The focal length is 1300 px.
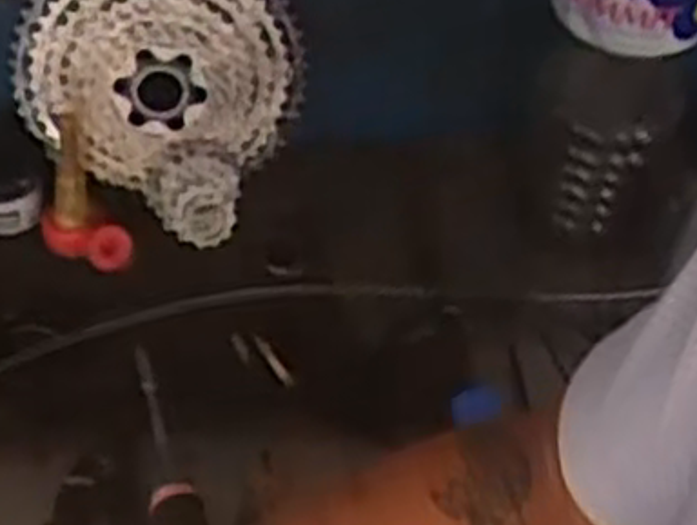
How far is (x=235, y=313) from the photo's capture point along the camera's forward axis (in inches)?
34.77

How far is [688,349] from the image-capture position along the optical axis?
1.324ft

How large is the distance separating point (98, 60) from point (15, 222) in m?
0.136

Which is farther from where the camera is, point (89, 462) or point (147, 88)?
point (147, 88)

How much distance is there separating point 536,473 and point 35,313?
495mm

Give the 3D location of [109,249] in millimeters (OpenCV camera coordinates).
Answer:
(-167, -9, 903)

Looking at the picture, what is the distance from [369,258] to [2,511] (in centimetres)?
30.3

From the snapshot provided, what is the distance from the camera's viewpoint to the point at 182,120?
35.31 inches

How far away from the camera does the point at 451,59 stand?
3.023 ft

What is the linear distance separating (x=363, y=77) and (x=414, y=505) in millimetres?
514

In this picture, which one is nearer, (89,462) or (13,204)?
(89,462)

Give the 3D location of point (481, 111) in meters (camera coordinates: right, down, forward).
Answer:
(0.096, -0.109, 0.952)

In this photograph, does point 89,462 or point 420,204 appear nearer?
point 89,462

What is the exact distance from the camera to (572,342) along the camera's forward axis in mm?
906

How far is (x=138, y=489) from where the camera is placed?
77.2 cm

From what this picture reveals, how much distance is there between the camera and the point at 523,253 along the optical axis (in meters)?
0.900

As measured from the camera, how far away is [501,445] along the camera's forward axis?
0.488 meters

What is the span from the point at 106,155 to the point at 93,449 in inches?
8.94

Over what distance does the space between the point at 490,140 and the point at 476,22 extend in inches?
3.73

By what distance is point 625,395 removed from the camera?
17.18 inches

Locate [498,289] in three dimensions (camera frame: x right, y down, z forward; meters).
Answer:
(0.101, 0.018, 0.888)
